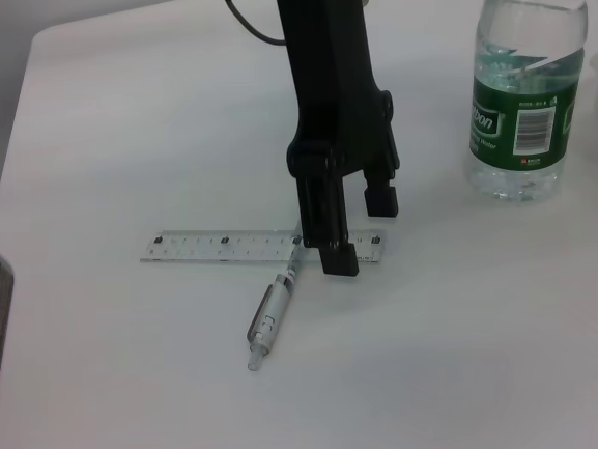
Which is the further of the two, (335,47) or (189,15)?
(189,15)

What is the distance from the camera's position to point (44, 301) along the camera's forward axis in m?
0.391

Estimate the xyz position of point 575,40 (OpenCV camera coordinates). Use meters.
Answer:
(0.148, -0.098, 0.338)

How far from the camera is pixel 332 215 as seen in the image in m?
0.317

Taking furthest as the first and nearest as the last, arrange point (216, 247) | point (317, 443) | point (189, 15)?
point (189, 15) → point (216, 247) → point (317, 443)

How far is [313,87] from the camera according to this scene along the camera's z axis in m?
0.311

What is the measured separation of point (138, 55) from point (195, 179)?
247 millimetres

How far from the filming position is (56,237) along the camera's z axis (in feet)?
1.432

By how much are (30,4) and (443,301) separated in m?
0.620

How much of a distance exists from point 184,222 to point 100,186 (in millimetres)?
90

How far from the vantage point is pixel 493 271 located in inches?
14.22

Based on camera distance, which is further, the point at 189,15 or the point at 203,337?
the point at 189,15

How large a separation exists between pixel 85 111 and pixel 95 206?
15.1cm

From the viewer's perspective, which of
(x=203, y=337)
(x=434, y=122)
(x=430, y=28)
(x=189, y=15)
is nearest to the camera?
(x=203, y=337)

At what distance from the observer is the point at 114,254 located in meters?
0.415

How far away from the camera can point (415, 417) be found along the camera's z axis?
0.298 meters

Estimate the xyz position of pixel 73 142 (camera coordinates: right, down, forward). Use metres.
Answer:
(-0.190, -0.069, 0.532)

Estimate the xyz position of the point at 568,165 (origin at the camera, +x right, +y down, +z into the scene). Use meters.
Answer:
(0.182, -0.040, 0.426)

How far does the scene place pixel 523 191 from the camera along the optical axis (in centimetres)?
39.4

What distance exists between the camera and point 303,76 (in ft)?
1.017

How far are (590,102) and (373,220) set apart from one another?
207mm

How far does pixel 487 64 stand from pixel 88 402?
0.928 ft

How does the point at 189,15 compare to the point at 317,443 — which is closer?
the point at 317,443
